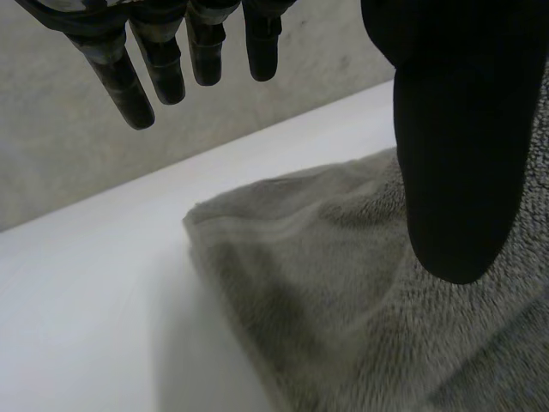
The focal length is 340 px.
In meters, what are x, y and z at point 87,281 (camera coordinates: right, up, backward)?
(-0.190, -0.074, -0.340)

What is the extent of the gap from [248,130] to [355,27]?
31.3 cm

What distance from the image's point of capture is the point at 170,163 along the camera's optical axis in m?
0.648

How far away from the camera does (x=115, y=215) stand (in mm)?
484

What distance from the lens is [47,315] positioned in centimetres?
30.9

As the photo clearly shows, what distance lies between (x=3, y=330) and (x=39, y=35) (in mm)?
441

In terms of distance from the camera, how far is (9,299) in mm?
360

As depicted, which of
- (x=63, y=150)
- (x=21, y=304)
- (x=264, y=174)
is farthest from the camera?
(x=63, y=150)

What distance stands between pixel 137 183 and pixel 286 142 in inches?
10.83

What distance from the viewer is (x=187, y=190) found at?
19.38 inches

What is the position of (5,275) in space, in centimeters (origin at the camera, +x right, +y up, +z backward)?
(-33.5, -8.3, -41.5)

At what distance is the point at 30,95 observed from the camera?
0.530m

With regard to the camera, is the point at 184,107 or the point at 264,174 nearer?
the point at 264,174

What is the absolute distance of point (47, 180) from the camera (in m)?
0.579

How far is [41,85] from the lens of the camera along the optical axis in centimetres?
53.1

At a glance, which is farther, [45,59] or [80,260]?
[45,59]

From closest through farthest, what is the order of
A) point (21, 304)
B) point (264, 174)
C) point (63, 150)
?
point (21, 304) < point (264, 174) < point (63, 150)

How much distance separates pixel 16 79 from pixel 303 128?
466 mm

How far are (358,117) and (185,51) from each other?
32.5 centimetres

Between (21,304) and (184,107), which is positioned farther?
(184,107)

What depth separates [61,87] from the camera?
541 millimetres

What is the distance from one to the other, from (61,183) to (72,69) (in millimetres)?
194

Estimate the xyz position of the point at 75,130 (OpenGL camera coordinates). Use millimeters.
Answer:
(-341, 133, -570)
